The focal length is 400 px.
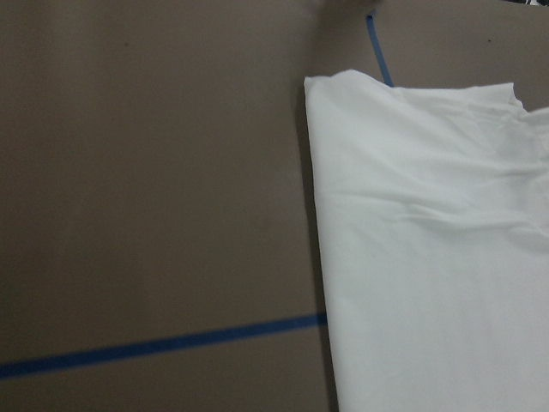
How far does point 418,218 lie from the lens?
391 millimetres

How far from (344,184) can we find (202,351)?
197 millimetres

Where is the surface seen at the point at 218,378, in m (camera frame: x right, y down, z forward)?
(-0.041, 0.123, 0.289)

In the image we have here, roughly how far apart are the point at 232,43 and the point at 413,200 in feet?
0.814

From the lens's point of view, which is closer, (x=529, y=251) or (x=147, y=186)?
(x=147, y=186)

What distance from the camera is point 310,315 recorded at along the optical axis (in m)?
0.325

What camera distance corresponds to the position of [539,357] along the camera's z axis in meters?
0.360

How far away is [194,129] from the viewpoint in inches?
14.44

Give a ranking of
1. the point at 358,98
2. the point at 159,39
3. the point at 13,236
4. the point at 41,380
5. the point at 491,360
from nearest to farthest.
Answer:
the point at 41,380, the point at 13,236, the point at 491,360, the point at 159,39, the point at 358,98

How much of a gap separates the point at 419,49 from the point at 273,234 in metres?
0.319

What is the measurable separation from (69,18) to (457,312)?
0.454m

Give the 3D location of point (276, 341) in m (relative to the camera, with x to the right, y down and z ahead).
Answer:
(0.001, 0.103, 0.310)

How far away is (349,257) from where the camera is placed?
35.3 centimetres

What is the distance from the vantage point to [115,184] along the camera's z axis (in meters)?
0.327

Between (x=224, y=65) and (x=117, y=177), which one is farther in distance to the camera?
(x=224, y=65)

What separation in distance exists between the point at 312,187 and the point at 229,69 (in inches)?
5.85

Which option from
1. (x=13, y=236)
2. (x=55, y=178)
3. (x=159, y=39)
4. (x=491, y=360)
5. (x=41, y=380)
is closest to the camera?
(x=41, y=380)

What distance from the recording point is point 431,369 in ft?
1.080

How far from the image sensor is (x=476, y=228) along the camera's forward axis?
40.5 centimetres

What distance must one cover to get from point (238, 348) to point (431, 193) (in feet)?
0.812

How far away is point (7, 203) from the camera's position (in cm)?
30.0

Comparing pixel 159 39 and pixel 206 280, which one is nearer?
pixel 206 280

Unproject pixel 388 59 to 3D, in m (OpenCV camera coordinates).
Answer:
(0.134, -0.176, 0.471)
